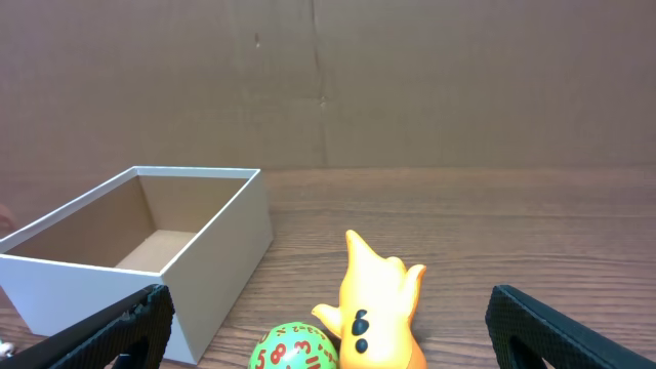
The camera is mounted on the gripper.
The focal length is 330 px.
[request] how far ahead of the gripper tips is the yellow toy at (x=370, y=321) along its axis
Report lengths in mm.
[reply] 103 mm
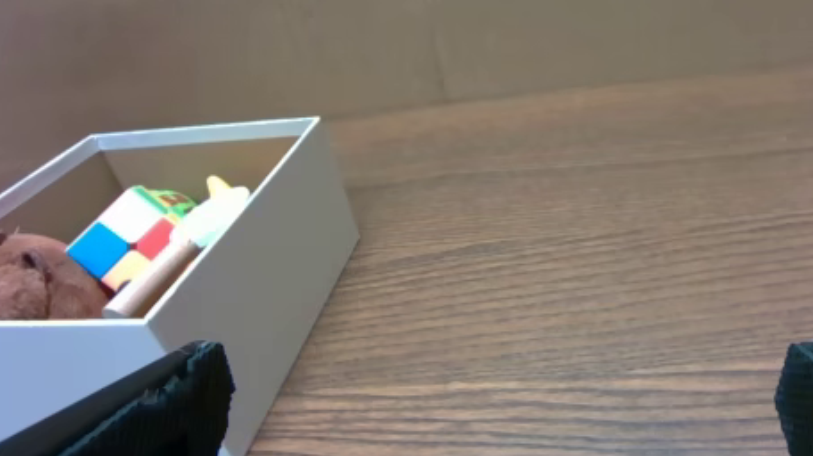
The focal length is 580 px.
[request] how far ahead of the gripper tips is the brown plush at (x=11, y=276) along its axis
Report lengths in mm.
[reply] 169 mm
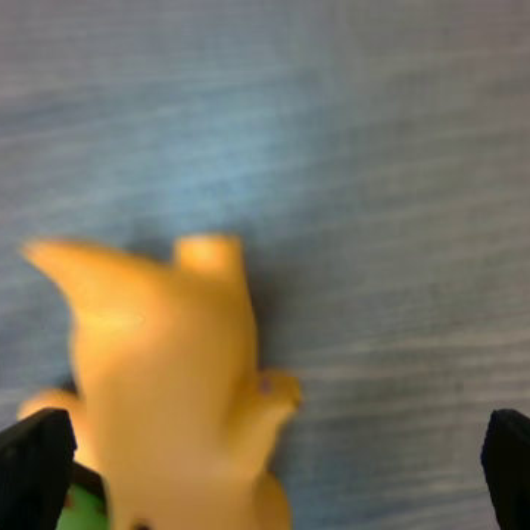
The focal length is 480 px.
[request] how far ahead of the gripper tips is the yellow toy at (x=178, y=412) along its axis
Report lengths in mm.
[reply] 37 mm
